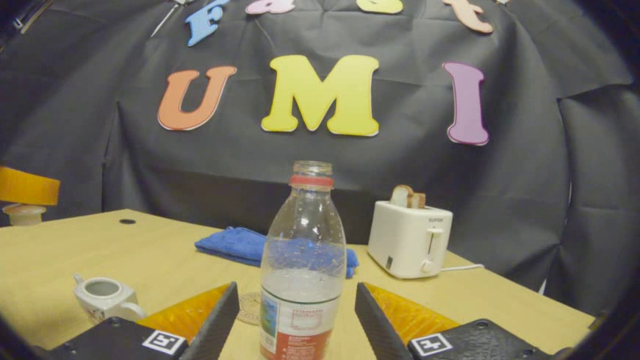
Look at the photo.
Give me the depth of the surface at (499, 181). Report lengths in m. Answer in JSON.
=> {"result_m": 0.573}
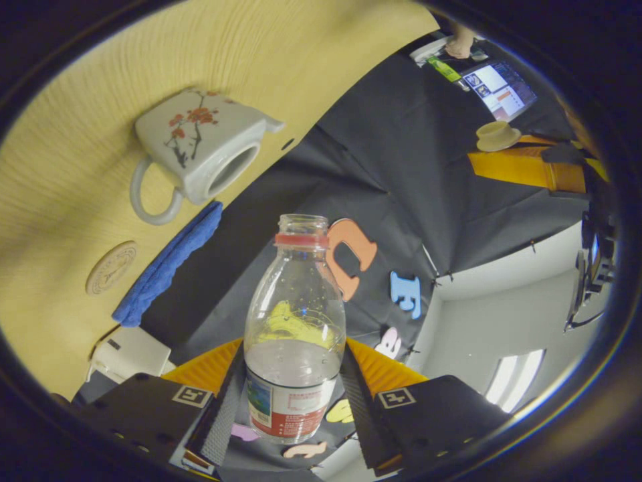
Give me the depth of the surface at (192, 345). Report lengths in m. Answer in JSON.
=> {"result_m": 0.497}
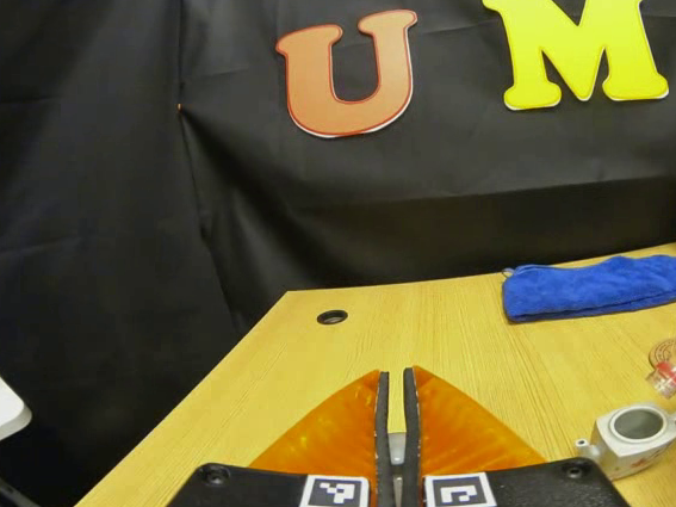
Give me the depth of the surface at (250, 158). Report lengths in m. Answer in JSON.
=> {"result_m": 0.764}
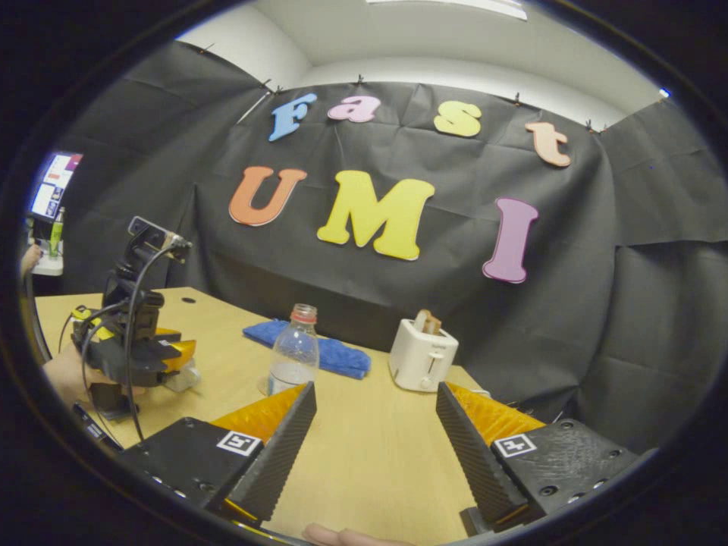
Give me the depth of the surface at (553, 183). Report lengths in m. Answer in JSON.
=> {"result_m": 0.612}
